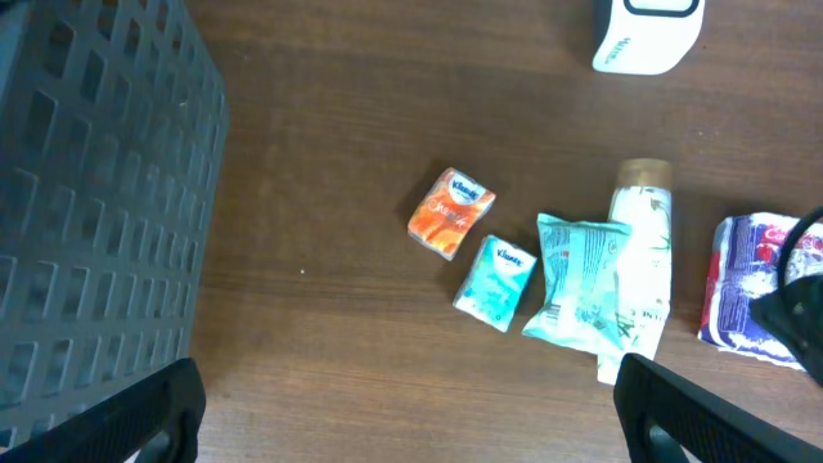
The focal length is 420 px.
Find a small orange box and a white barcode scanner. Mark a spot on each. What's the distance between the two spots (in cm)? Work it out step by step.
Small orange box: pixel (455, 205), depth ≈ 39.6 cm
White barcode scanner: pixel (647, 30), depth ≈ 40.2 cm
Gap in the image plane ≈ 25.4 cm
Depth gap = 40.2 − 39.6 = 0.6 cm
Straight-line distance = √(gap in the image plane² + depth gap²) = √(25.4² + 0.6²) = 25.4 cm
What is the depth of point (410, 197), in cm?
42.3
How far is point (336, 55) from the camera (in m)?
0.45
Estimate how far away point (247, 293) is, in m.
0.40
